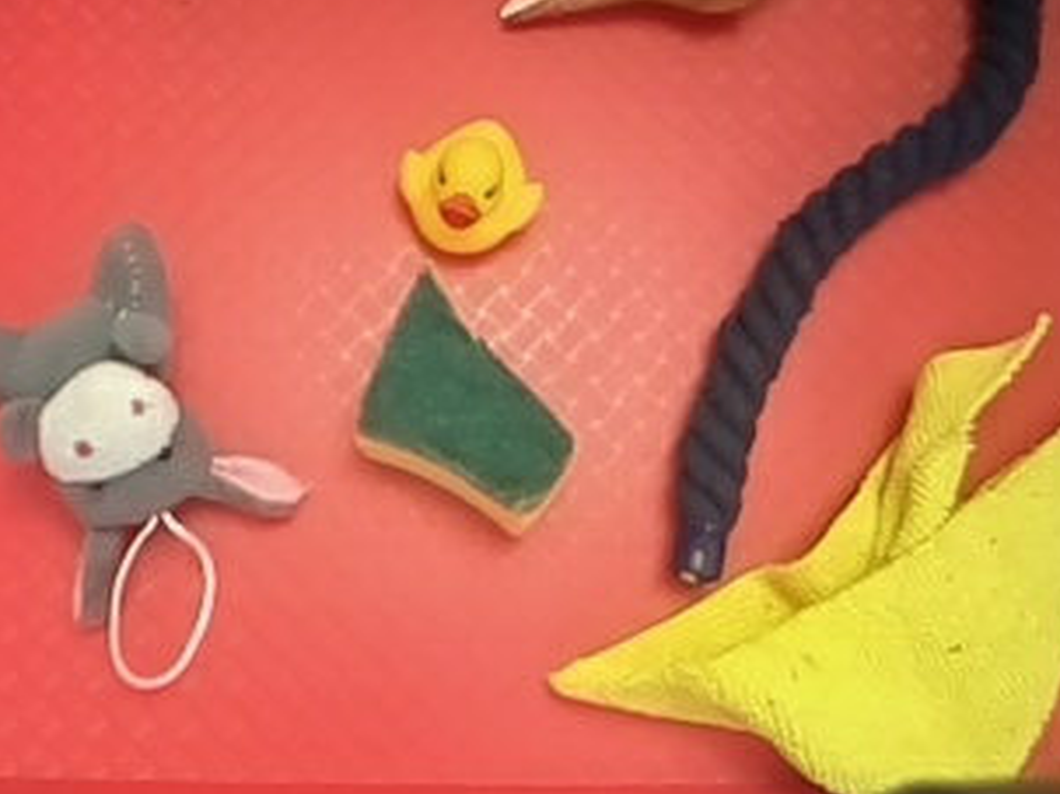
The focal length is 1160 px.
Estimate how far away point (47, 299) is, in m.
0.304
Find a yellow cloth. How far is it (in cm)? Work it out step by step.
Location: (904, 603)
Endpoints: (840, 512), (1036, 745)
Apparent span = √((1036 − 840)² + (745 − 512)²) = 304 px
Real span ≈ 7.3 cm
Depth = focal length × real span ÷ apparent span = 1160 × 7.3 ÷ 304 = 27.9 cm
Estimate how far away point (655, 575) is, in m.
0.297
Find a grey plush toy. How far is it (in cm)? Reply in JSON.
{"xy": [99, 421], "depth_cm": 25.8}
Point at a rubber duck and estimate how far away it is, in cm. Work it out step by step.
Location: (467, 187)
Endpoints: (410, 220), (524, 166)
Apparent span = √((524 − 410)² + (220 − 166)²) = 126 px
Real span ≈ 3.3 cm
Depth = focal length × real span ÷ apparent span = 1160 × 3.3 ÷ 126 = 30.4 cm
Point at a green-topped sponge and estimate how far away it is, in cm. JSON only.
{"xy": [467, 414], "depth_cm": 27.2}
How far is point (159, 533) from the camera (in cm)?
29.5
